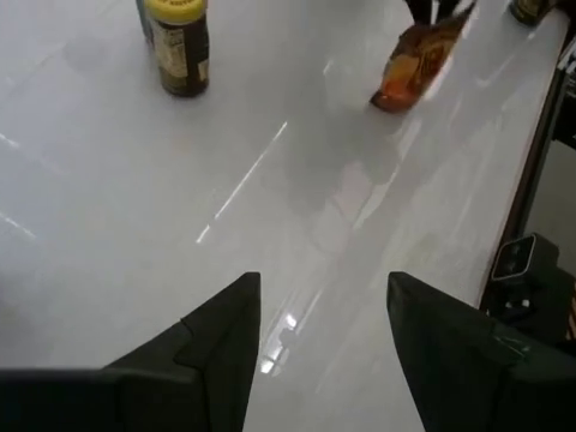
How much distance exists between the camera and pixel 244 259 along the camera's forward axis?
344mm

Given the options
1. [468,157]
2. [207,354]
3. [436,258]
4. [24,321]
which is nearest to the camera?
[207,354]

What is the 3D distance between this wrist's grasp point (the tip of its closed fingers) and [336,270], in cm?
24.9

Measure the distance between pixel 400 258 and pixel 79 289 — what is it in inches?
11.09

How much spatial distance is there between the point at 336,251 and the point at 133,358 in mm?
308

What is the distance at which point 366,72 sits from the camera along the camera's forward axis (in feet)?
1.452

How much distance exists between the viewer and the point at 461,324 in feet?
0.237

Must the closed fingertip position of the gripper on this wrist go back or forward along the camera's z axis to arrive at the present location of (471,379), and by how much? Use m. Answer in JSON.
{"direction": "back", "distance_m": 0.044}

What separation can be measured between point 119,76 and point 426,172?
32.9cm

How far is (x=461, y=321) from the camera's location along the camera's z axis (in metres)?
0.074

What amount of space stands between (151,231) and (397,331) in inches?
11.19

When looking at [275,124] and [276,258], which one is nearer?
[276,258]

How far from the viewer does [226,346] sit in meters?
0.070

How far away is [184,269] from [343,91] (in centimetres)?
25.4

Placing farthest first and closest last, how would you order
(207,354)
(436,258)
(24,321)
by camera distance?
1. (436,258)
2. (24,321)
3. (207,354)

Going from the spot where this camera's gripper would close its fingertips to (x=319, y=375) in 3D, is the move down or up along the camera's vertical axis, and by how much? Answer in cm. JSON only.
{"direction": "down", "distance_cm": 11.2}

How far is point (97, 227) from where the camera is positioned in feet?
1.093

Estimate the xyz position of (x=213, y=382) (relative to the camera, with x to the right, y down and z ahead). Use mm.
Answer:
(-12, 27, 63)

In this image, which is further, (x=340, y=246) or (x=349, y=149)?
(x=349, y=149)

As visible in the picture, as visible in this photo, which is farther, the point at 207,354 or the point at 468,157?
the point at 468,157

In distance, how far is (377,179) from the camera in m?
0.395

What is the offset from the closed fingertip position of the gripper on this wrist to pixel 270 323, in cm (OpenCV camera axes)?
(-2.5, 7.1, 21.9)

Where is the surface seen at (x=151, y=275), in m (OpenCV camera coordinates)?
(-0.115, 0.050, 0.327)

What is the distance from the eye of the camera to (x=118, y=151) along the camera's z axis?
0.360 meters

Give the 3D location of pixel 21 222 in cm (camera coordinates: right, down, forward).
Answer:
(-22.4, 0.6, 32.4)

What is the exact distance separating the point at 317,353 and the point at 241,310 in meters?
0.266

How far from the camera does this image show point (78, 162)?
35.1cm
